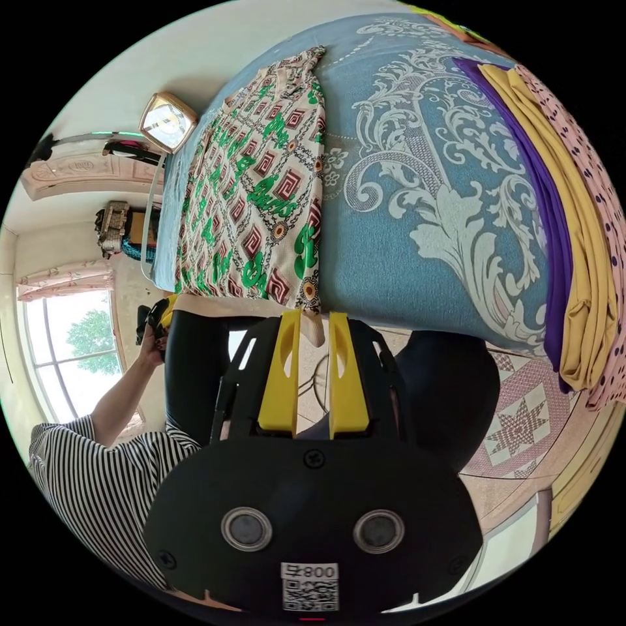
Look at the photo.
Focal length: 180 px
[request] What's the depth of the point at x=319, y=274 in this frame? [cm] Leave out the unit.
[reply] 25.2
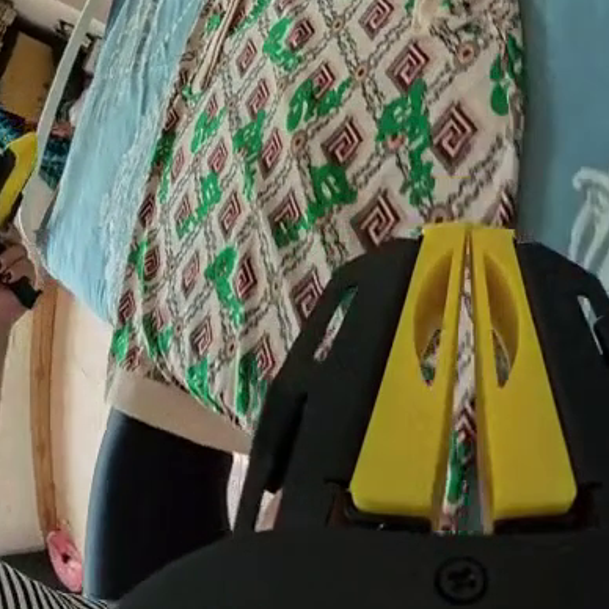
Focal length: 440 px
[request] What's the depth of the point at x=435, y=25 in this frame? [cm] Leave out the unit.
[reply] 42.1
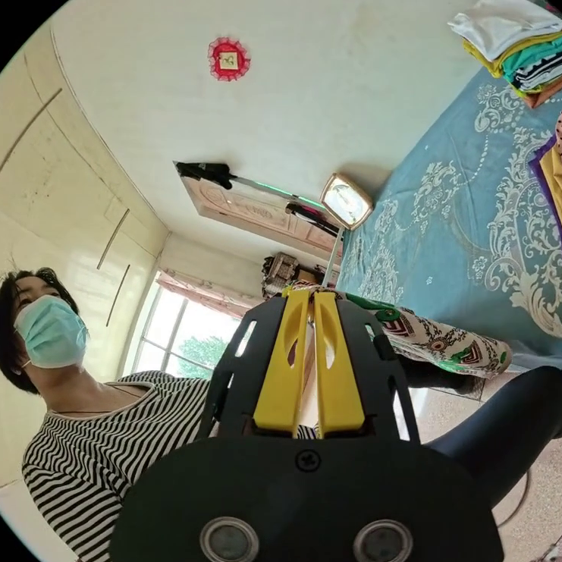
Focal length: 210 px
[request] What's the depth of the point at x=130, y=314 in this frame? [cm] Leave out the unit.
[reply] 468.2
